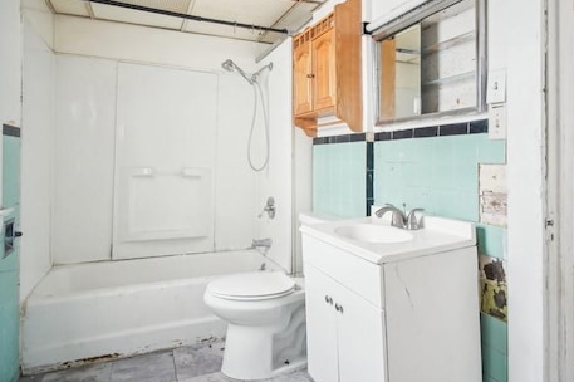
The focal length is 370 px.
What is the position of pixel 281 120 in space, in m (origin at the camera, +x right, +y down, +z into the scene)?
(-0.03, -0.55, 2.81)

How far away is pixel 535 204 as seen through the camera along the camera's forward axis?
1.22m

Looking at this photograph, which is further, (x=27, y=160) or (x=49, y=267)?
(x=49, y=267)

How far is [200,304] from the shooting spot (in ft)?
8.02

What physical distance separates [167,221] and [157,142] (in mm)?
643

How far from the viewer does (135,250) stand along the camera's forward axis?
3.00 metres

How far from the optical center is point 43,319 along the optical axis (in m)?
2.13

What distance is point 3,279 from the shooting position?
1774 millimetres

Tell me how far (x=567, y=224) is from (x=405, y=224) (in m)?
0.63

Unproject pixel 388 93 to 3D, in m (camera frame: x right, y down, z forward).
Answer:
(0.56, -0.54, 1.99)

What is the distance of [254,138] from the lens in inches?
128

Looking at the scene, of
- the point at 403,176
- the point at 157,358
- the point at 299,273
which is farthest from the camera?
the point at 299,273

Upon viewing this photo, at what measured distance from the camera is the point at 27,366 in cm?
211

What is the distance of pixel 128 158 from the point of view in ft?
9.69

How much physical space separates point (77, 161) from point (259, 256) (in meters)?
1.57

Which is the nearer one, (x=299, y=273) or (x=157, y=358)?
(x=157, y=358)

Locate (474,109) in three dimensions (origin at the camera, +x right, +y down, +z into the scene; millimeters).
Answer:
(752, -327, 1440)

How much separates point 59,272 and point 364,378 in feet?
7.34

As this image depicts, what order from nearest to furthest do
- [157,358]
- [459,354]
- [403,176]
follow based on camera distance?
[459,354], [403,176], [157,358]

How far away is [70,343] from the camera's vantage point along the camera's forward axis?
2191 mm

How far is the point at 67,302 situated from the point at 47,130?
117cm

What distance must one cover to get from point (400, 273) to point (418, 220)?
45 centimetres
